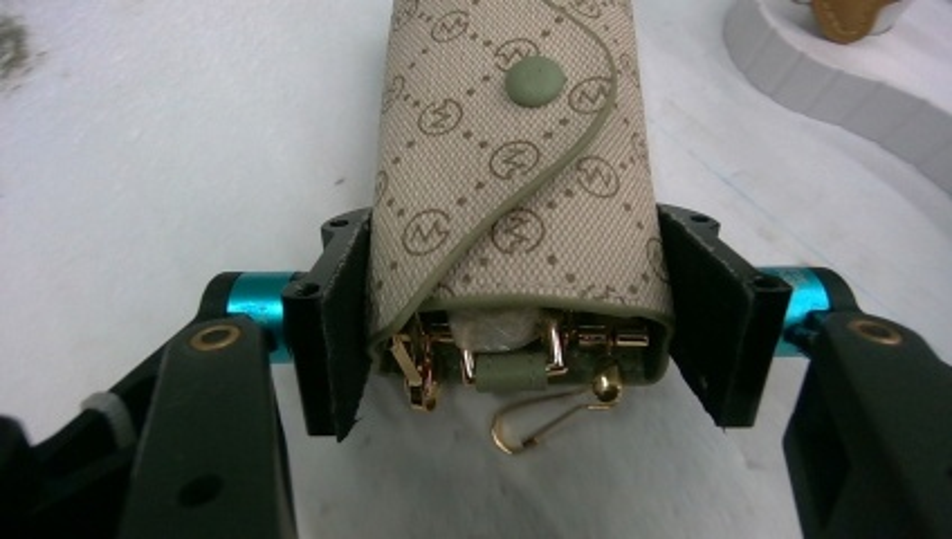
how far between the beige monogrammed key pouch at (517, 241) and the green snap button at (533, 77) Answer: approximately 1.2 in
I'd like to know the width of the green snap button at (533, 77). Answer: approximately 0.4 in
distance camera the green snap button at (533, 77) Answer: approximately 3.3 in
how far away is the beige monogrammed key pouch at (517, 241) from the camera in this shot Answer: approximately 3.1 in
